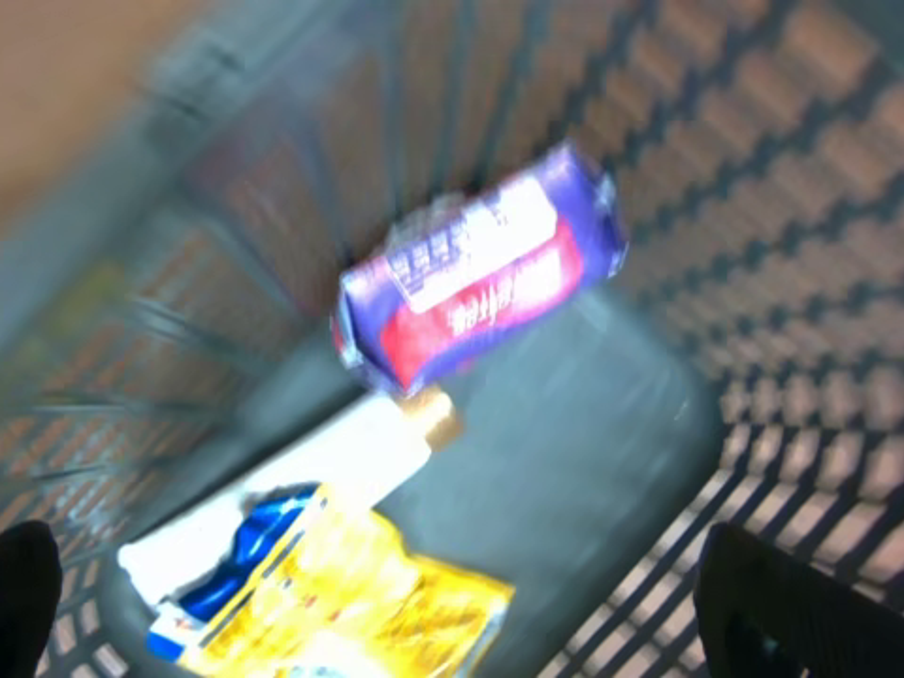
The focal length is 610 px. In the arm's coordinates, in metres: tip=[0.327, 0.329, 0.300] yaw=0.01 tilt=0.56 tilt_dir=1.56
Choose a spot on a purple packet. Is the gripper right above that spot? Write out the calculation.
Purple packet: pixel (451, 290)
Going straight down, the gripper lands at: (360, 446)
Error right in the image ~ 0.038 m
Error up in the image ~ 0.071 m
Image right, in the arm's axes = (cos(yaw), sin(yaw)) = (cos(0.01), sin(0.01)) = (1.000, 0.010)
Image up, in the arm's axes = (-sin(yaw), cos(yaw)) = (-0.010, 1.000)
Move = error right * image right + error up * image up = 0.038 * (1.000, 0.010) + 0.071 * (-0.010, 1.000) = (0.037, 0.071) m
Target = tip + move = (0.327, 0.329) + (0.037, 0.071) = (0.364, 0.400) m
Length of the move = sqrt(0.037**2 + 0.071**2) = 0.080 m
Lined up (within 0.02 m)? 0.080 >= 0.02, so no
